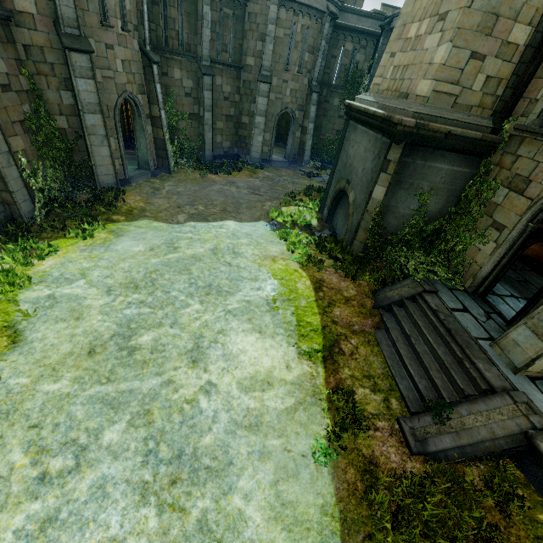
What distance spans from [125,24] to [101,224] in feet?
29.5

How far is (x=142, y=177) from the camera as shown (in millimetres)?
14797

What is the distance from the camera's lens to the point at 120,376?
5.39 metres

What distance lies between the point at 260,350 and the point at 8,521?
4536 millimetres

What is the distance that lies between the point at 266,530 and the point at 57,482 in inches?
127

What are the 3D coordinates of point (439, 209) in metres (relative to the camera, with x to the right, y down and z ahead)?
(5.69, -2.12, 9.23)

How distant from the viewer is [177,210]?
483 inches

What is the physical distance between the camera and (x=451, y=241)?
915 cm

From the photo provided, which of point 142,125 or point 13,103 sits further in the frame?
point 142,125

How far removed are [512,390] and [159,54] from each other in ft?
66.3

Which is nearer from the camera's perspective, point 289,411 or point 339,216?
point 289,411

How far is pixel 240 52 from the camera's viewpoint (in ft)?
59.6

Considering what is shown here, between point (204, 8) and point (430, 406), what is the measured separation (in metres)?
20.8

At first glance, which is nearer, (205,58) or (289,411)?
(289,411)

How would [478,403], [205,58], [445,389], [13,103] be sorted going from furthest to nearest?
[205,58]
[13,103]
[445,389]
[478,403]

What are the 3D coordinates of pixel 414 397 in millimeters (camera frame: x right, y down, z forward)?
(3295, 2904, 6258)

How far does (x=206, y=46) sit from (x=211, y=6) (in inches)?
79.1

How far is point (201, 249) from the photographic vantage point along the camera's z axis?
9359 millimetres

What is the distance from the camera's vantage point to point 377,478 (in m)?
4.93

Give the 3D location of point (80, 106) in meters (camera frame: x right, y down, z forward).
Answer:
(-7.55, -6.51, 10.72)

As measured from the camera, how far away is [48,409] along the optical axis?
4.68 m

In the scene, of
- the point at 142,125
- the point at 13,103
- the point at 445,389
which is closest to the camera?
the point at 445,389

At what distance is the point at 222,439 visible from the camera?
4.98 meters
